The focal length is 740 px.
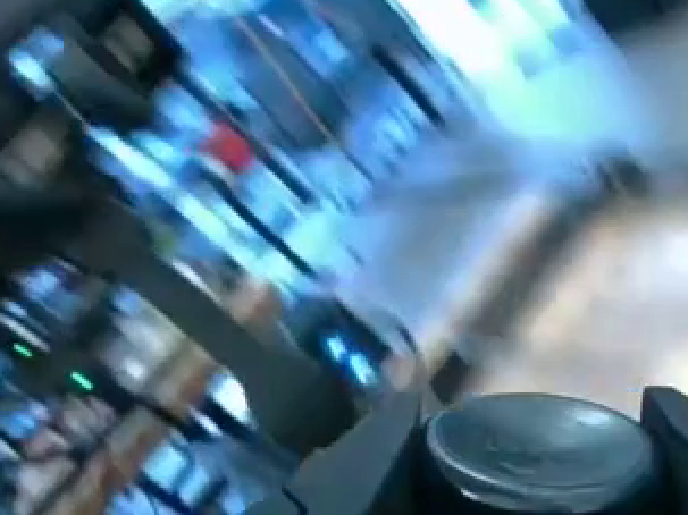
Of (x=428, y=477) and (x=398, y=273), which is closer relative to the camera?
(x=428, y=477)

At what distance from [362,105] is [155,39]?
4139 mm

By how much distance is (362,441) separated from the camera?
8.6 centimetres

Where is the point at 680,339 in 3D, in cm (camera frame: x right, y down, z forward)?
(26.5, 6.4, 54.8)

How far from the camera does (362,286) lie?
3.984 meters

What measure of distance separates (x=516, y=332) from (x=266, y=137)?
3824 millimetres

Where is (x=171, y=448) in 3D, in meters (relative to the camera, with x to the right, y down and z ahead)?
(-0.370, 0.422, 1.695)

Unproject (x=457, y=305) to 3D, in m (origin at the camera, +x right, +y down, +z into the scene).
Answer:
(0.138, 0.058, 0.884)

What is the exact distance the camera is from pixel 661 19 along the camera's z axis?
341.1 centimetres

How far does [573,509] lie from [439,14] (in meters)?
4.586

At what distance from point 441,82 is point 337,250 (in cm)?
118.5

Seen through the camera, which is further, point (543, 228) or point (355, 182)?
point (355, 182)

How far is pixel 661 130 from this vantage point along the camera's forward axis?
8.898 ft

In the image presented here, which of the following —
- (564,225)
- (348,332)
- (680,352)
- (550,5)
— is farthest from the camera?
(550,5)

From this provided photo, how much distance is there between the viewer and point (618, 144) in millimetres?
2905

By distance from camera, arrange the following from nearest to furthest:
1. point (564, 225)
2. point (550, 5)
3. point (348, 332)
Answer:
point (564, 225) → point (348, 332) → point (550, 5)

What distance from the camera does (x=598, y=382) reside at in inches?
23.13

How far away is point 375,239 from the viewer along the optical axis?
438.7 cm

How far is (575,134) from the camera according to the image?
3.304 meters

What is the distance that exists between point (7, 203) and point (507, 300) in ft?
1.727

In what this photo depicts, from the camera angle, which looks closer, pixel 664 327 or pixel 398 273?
pixel 664 327

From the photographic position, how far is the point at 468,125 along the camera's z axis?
460.2 centimetres

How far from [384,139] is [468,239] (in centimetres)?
136.4
